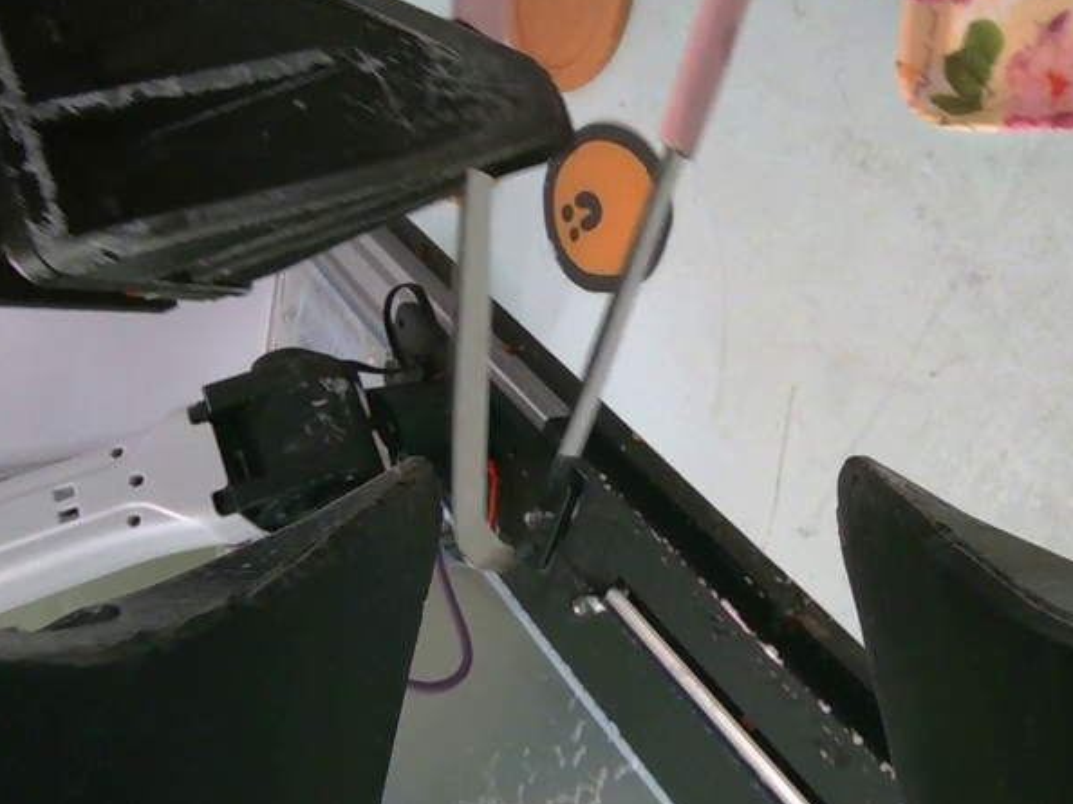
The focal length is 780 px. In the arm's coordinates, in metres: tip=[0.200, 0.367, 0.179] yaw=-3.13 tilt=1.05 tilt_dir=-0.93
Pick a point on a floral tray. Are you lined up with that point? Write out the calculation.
Floral tray: at (1061, 37)
Where the gripper would land if lowered vertically: (995, 392)
Gap right in the image ≈ 0.019 m
Gap up in the image ≈ 0.113 m
Image right, in the arm's axes = (cos(yaw), sin(yaw)) = (cos(-3.13), sin(-3.13)) = (-1.000, -0.012)
Image up, in the arm's axes = (-sin(yaw), cos(yaw)) = (0.012, -1.000)
Move = gap right * image right + gap up * image up = 0.019 * (-1.000, -0.012) + 0.113 * (0.012, -1.000) = (-0.018, -0.113) m
Target = tip + move = (0.200, 0.367) + (-0.018, -0.113) = (0.182, 0.254) m
Distance to move = sqrt((-0.018)^2 + (-0.113)^2) = 0.114 m
Lined up (within 0.02 m)? 0.114 >= 0.02, so no
